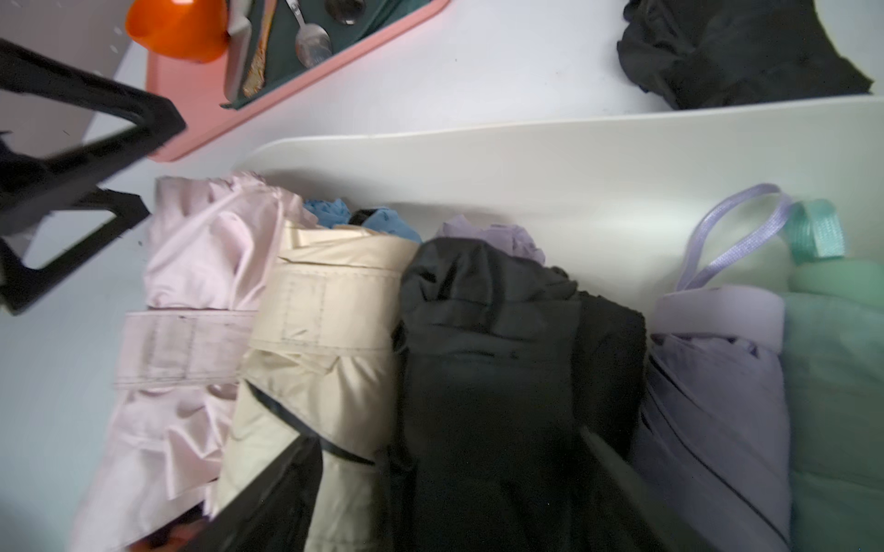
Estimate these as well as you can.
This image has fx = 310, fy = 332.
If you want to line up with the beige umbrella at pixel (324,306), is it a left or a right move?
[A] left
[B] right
[A]
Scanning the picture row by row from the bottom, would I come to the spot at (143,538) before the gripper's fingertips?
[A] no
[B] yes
[B]
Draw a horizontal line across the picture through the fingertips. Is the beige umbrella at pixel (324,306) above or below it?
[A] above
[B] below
[A]
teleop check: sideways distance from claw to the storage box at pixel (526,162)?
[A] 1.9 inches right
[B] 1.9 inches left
[A]
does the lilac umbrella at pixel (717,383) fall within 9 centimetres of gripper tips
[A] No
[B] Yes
[A]
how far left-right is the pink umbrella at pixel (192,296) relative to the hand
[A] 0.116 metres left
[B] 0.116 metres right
[A]
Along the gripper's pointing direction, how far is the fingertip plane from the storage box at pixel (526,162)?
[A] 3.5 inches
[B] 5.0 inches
[B]
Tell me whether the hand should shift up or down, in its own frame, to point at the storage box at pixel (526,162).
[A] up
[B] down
[A]
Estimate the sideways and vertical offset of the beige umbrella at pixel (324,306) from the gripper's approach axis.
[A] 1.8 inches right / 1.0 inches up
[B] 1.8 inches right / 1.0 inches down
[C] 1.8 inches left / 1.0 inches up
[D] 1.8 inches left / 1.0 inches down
[C]
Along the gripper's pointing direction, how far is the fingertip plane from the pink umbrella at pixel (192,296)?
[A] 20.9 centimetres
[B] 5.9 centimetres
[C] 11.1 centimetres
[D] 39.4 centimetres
[B]
